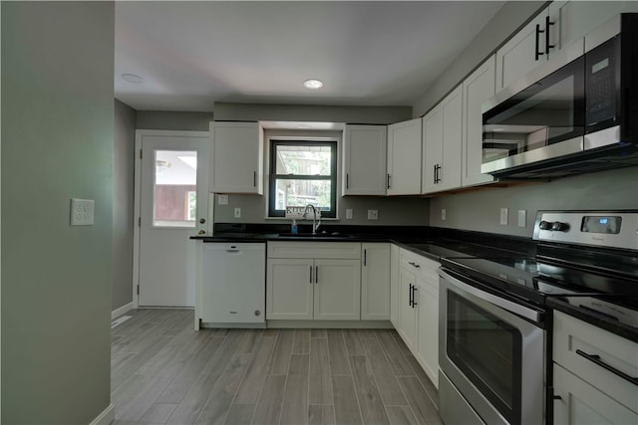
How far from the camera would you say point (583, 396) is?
73 centimetres

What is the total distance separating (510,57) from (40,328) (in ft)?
8.35

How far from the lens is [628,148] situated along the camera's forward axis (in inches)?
35.4

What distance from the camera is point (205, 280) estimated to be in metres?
2.70

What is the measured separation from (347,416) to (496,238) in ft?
4.98

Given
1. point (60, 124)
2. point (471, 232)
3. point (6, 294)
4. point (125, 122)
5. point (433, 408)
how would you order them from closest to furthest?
point (6, 294) < point (60, 124) < point (433, 408) < point (471, 232) < point (125, 122)

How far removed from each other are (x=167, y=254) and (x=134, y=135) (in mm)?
1536

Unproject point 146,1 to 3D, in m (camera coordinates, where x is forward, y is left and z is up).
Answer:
(1.63, 1.05, 1.28)

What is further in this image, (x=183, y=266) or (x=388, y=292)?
(x=183, y=266)

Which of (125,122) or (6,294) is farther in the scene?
(125,122)

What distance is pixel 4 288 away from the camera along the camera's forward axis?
94 cm

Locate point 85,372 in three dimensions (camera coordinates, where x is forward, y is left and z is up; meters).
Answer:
(1.30, 1.13, -0.78)

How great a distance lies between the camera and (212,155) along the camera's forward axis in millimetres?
2973

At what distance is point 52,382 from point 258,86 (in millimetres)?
2575

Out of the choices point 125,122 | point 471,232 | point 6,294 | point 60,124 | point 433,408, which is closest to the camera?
point 6,294

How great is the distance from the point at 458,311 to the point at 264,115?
8.91 feet

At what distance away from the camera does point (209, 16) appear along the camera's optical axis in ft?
5.73

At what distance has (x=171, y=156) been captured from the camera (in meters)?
3.39

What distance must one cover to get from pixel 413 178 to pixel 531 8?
1.52 metres

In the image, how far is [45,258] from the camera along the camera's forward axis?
109cm

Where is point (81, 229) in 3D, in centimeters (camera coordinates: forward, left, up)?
(127, 112, -8)

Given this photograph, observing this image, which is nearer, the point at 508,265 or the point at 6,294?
the point at 6,294

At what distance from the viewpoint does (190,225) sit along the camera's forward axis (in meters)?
3.36
